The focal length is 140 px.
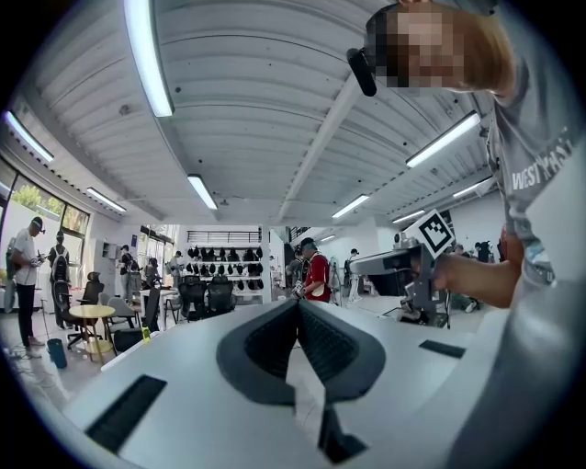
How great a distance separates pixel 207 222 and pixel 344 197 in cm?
408.9

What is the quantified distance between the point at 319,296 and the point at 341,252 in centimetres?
418.4

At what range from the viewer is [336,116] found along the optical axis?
1161 millimetres

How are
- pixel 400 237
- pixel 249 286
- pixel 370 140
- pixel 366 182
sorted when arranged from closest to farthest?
pixel 400 237, pixel 370 140, pixel 366 182, pixel 249 286

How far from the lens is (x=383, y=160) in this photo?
2030 millimetres

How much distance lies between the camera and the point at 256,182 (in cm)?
260.0

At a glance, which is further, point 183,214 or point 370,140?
point 183,214

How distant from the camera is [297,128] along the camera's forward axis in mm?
1495

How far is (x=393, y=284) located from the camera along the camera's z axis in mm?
218

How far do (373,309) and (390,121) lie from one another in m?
3.804

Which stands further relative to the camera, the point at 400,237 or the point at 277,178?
the point at 277,178

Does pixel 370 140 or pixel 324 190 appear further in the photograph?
pixel 324 190

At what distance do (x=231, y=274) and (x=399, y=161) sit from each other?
441.5cm

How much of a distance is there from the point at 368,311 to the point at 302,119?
399.1 centimetres

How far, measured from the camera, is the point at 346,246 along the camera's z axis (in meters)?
5.468

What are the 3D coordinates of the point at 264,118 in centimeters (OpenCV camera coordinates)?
(-32.8, -135.2, 132.0)

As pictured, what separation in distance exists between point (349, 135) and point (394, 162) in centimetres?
117.9

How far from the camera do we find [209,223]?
399.3 cm

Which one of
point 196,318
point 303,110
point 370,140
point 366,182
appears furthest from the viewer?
point 366,182

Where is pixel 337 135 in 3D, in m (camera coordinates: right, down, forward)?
(0.600, -1.338, 1.596)

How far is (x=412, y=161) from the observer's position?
4.865ft

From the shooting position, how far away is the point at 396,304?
283.5 centimetres

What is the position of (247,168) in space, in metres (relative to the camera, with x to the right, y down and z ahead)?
(-0.777, -1.122, 2.181)
